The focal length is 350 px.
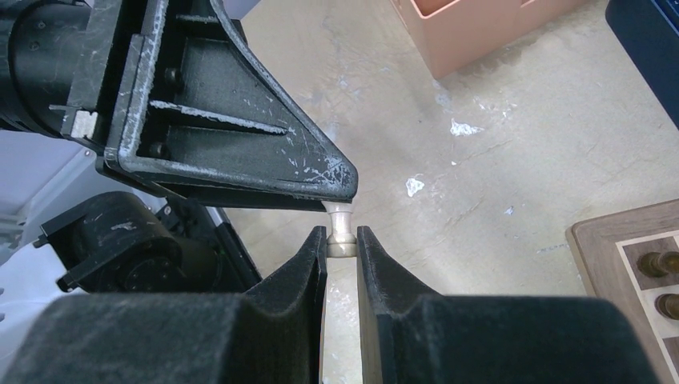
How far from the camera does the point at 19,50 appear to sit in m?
0.132

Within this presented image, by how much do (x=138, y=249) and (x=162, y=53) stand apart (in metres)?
0.181

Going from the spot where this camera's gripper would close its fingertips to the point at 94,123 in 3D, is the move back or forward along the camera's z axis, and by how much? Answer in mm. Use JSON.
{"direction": "back", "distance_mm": 39}

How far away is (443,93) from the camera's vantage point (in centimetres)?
34.2

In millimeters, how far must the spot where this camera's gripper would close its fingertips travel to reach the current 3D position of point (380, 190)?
196

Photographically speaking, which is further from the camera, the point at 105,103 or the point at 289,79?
the point at 289,79

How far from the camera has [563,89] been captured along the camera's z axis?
0.996 feet

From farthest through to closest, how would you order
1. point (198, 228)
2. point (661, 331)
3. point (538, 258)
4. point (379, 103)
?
point (198, 228), point (379, 103), point (538, 258), point (661, 331)

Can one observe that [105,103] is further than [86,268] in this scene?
No

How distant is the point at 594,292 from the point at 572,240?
0.040 metres

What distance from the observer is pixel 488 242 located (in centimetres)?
29.6

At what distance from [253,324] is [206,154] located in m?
0.109

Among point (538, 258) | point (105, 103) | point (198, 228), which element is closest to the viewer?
point (105, 103)

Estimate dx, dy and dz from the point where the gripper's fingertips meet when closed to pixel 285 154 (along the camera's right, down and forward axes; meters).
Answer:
(-0.022, -0.032, -0.012)

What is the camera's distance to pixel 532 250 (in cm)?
28.3

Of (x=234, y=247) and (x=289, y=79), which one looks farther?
(x=289, y=79)

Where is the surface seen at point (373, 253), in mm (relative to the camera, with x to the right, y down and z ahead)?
(9, 17, 109)

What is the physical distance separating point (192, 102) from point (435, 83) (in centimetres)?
26.9

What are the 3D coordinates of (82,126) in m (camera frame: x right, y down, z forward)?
(-0.084, -0.023, 0.110)

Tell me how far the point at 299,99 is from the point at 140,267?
0.787 ft

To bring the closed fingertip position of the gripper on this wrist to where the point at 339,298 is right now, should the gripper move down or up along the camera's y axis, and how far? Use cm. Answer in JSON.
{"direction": "down", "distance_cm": 8.1}

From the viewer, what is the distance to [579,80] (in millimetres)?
301

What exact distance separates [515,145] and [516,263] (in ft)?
0.340

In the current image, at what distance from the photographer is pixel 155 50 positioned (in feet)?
0.410

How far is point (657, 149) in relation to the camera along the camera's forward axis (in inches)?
10.59

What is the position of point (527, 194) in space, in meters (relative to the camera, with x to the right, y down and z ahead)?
(0.154, -0.002, 0.294)

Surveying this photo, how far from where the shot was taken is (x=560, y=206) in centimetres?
28.3
